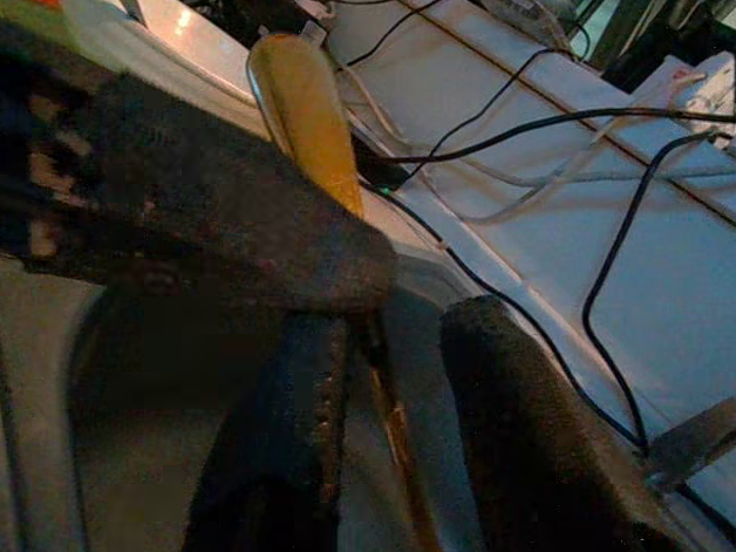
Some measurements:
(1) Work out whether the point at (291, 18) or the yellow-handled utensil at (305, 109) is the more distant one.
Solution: It would be the point at (291, 18).
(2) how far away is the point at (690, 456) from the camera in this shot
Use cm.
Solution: Depth: 34.2 cm.
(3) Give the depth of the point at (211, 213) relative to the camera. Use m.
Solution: Its depth is about 0.069 m.
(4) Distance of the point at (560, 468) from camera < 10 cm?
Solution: Yes.
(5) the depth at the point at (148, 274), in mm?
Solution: Roughly 72 mm from the viewpoint.
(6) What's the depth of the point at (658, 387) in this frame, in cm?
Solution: I'd estimate 42.0 cm.
